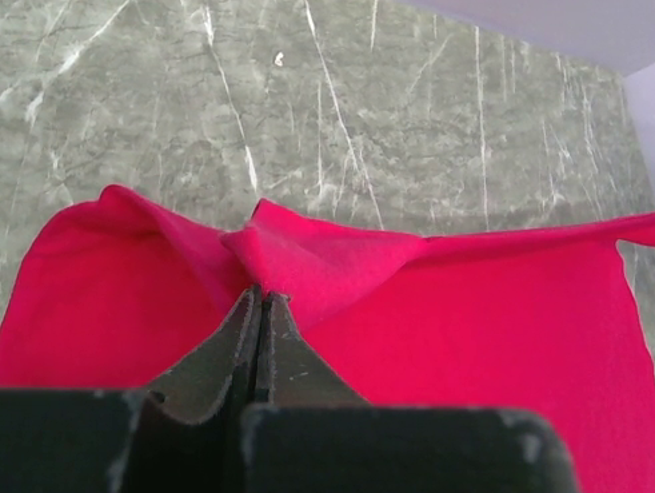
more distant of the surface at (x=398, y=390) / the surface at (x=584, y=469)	The surface at (x=584, y=469).
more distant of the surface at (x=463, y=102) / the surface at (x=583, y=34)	The surface at (x=583, y=34).
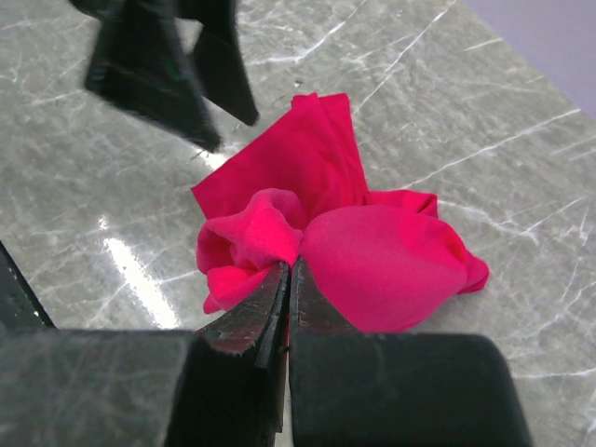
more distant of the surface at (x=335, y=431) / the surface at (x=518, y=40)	The surface at (x=518, y=40).
